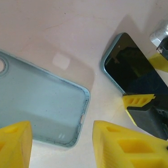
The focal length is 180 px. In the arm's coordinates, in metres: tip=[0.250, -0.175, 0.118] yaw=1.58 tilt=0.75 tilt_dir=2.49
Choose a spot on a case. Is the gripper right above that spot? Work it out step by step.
Case: pixel (16, 95)
Where the gripper would land: (12, 108)
Offset right in the image ≈ 0.004 m
Offset up in the image ≈ 0.012 m
Image right, in the arm's axes = (cos(yaw), sin(yaw)) = (cos(1.58), sin(1.58)) = (-0.009, 1.000)
Image up, in the arm's axes = (-sin(yaw), cos(yaw)) = (-1.000, -0.009)
Move = offset right · image right + offset up · image up = 0.004 · (-0.009, 1.000) + 0.012 · (-1.000, -0.009) = (-0.012, 0.004) m
New position = tip + move = (0.250, -0.175) + (-0.012, 0.004) = (0.238, -0.171) m
Length of the move = √((-0.012)² + 0.004²) = 0.013 m
Lined up (within 0.02 m)? 0.013 < 0.02, so yes
